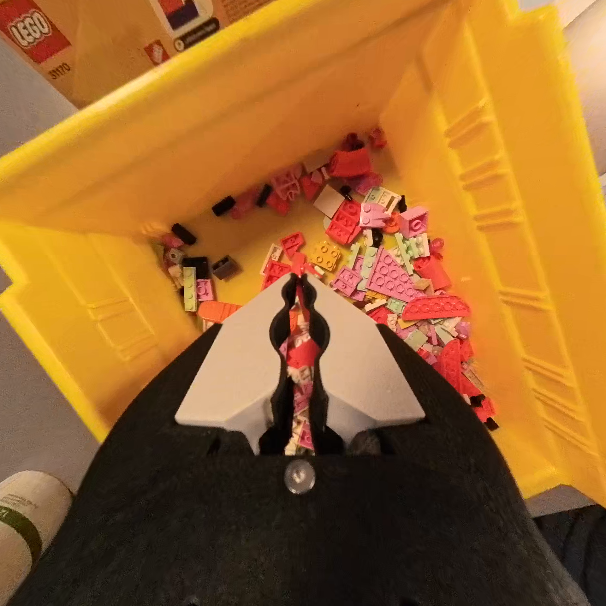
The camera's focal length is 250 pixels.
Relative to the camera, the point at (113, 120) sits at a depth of 8 cm.
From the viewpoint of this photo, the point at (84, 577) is 4 cm away.
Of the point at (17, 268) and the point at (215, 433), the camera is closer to the point at (215, 433).
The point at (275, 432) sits 20 cm from the camera.
